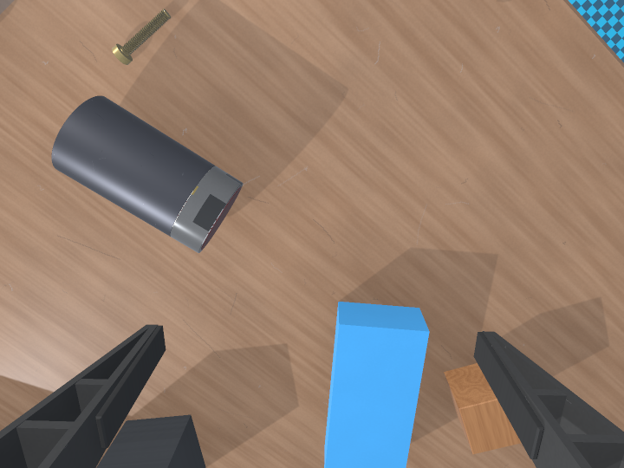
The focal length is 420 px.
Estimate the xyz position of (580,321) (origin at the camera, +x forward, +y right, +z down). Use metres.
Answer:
(0.194, 0.123, 0.040)

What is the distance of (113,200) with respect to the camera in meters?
0.157

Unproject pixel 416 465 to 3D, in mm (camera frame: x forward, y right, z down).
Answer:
(224, 55, 122)

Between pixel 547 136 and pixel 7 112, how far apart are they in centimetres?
22.1

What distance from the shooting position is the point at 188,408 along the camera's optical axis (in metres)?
0.219

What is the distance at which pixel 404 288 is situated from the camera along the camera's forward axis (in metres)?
0.193

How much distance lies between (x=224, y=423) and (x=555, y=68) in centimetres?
22.1

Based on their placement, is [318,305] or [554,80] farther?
[318,305]

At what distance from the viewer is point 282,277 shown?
0.194 m

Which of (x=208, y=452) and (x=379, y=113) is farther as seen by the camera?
(x=208, y=452)

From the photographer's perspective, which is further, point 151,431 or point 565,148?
point 151,431

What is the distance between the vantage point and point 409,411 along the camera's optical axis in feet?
0.618

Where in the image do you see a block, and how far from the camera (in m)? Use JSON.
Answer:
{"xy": [374, 385], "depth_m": 0.185}

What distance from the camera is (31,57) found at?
0.555 feet

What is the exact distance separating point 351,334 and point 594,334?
11.5 centimetres

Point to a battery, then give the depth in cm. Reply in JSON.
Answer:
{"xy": [144, 172], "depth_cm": 14.9}

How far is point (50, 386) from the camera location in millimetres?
218

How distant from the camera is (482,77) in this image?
16.4 centimetres

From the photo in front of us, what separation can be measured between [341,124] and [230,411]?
0.502ft

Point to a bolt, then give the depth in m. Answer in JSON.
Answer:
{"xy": [139, 38], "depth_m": 0.160}
